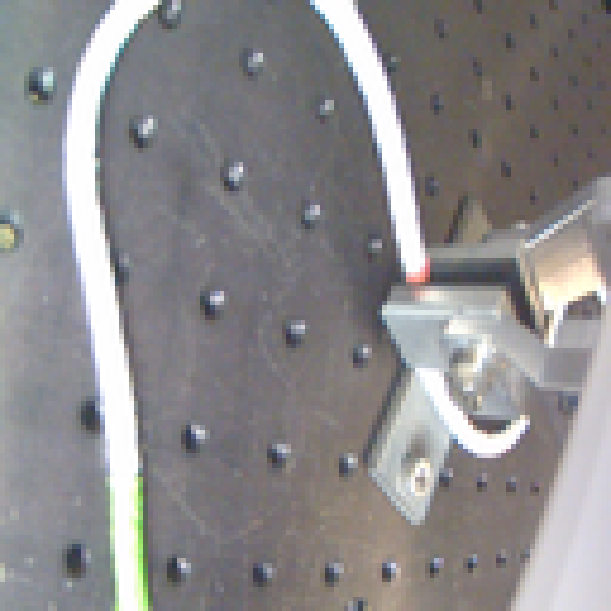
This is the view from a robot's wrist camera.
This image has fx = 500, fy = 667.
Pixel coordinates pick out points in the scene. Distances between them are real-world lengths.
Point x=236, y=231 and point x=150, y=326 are 3 centimetres apart.
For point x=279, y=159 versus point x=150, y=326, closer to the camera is point x=150, y=326.
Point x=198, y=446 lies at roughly 11 centimetres from the camera.
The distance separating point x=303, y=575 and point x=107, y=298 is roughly 8 centimetres.
